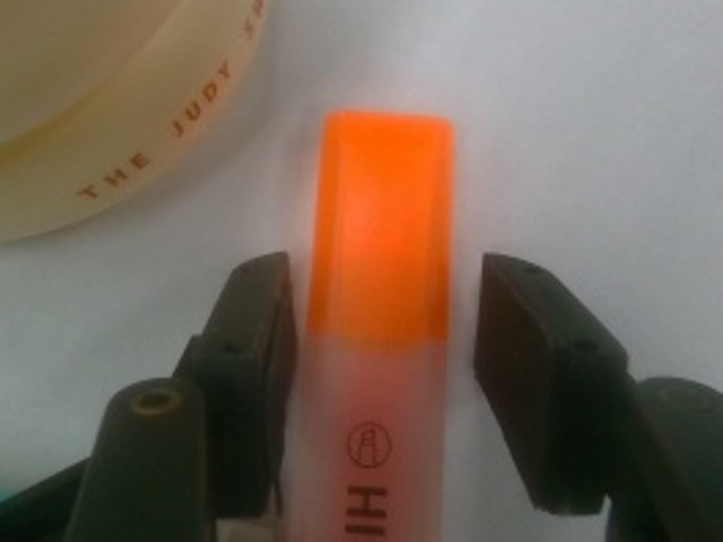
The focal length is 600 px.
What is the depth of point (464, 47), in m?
0.125
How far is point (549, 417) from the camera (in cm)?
7.1
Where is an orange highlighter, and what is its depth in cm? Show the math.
Location: (379, 253)
Edges: (306, 350), (446, 359)
Size in pixels = sqrt((446 - 306)^2 + (359 - 350)^2) = 140 px
Physical size: about 2.0 cm
Distance = focal length * physical size / size in pixels = 600 * 2.0 / 140 = 8.6 cm
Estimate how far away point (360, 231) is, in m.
0.087
